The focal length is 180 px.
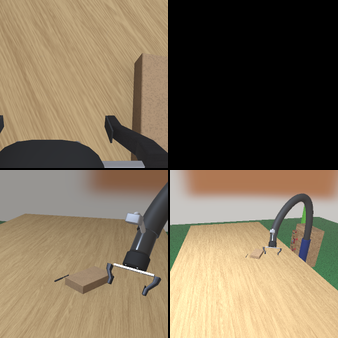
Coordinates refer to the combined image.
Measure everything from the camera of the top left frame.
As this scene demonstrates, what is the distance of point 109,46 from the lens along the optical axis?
22.5 centimetres

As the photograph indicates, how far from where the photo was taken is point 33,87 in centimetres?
19.6

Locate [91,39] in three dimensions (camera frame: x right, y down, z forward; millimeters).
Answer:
(9, -55, 226)

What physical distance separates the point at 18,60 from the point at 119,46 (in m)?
0.12

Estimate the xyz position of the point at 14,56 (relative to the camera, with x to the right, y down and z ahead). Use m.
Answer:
(-0.083, -0.033, 0.208)

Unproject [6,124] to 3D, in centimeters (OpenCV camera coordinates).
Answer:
(-7.9, 4.1, 18.0)

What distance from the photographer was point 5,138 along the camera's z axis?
0.574ft

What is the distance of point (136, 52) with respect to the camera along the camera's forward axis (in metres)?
0.23

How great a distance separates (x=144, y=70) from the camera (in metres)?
0.19

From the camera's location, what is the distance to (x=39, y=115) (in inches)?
7.32

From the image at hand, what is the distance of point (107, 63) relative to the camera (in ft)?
0.71

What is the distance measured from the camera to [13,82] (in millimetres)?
196

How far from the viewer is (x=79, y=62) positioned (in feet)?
0.70
